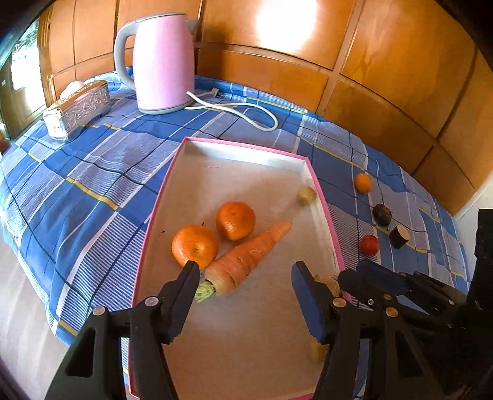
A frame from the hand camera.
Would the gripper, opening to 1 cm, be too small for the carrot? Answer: Yes
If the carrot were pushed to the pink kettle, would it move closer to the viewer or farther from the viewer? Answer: Farther
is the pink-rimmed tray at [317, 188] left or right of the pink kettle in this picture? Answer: Right
